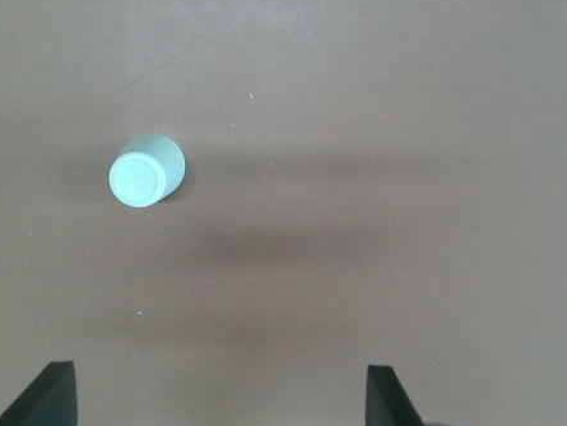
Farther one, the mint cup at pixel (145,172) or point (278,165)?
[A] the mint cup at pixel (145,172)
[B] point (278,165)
B
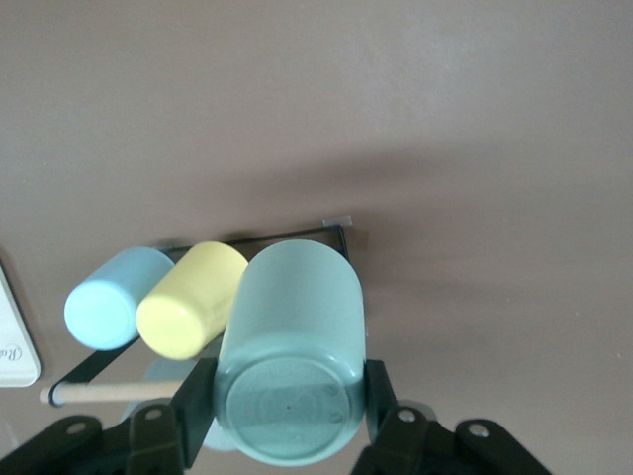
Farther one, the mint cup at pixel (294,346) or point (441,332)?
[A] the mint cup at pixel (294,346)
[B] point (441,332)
B
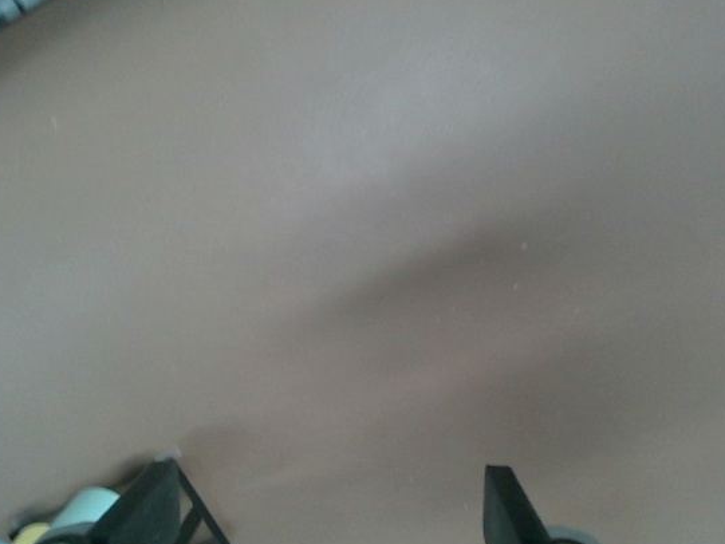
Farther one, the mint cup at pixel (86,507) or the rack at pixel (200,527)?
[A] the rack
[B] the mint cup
A
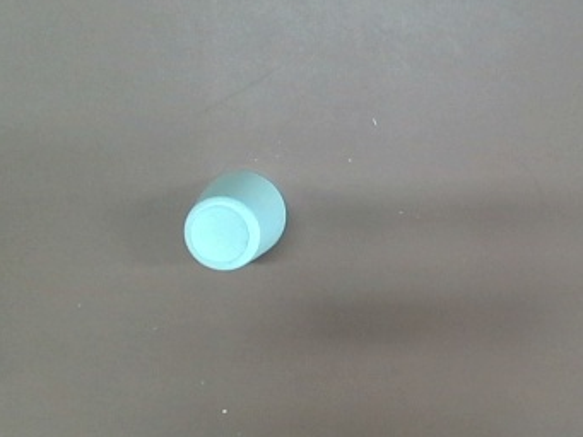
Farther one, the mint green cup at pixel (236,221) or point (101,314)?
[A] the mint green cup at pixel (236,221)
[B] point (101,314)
B
